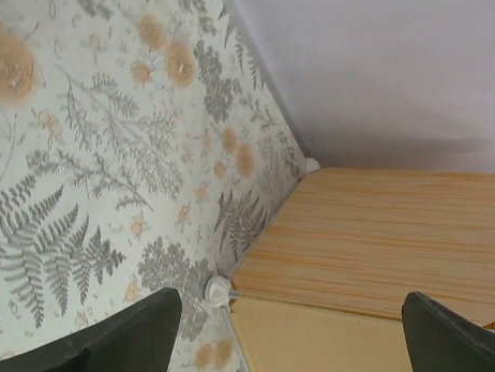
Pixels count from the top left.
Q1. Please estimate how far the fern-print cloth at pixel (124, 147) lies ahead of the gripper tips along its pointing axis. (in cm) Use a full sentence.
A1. Counting only the direction the gripper points, the fern-print cloth at pixel (124, 147) is ahead of the jaw tips by 20.6 centimeters.

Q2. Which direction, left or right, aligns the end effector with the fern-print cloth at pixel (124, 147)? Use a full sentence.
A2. To bring the tool in line with the fern-print cloth at pixel (124, 147), nudge it left.

